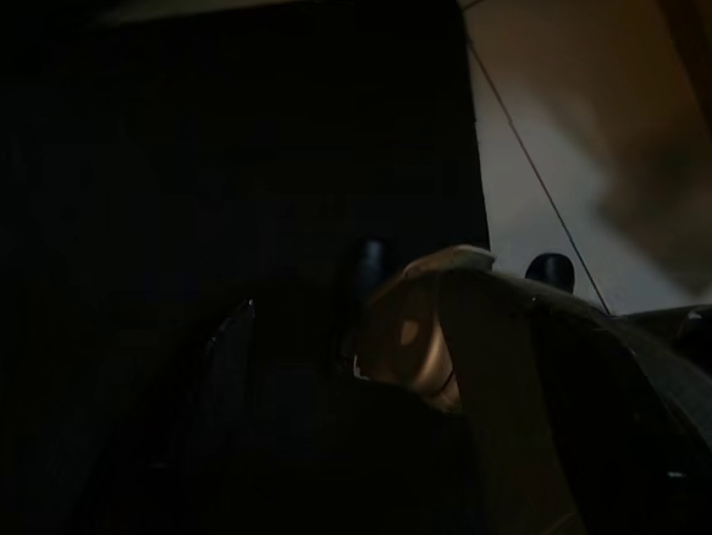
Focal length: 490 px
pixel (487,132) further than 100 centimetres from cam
no
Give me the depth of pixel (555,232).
65.6 centimetres
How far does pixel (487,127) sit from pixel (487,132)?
0.6 centimetres
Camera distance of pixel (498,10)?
62.6 centimetres
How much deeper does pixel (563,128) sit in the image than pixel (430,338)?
38.4 centimetres
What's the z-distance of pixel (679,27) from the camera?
61.0 centimetres
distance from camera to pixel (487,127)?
64.1 centimetres
